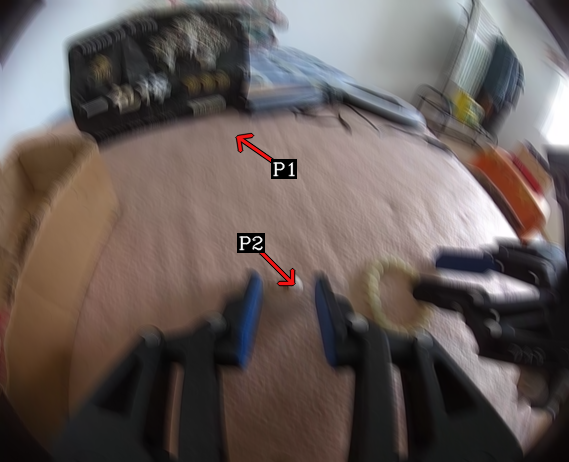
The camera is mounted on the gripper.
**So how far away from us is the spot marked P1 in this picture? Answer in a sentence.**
In camera coordinates, the spot marked P1 has a depth of 22.4 cm.

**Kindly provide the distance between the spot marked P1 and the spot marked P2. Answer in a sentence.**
Measured in 3D, the distance from the spot marked P1 to the spot marked P2 is 17.2 cm.

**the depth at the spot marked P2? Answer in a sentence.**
Along the camera's viewing axis, the spot marked P2 is 12.5 cm out.

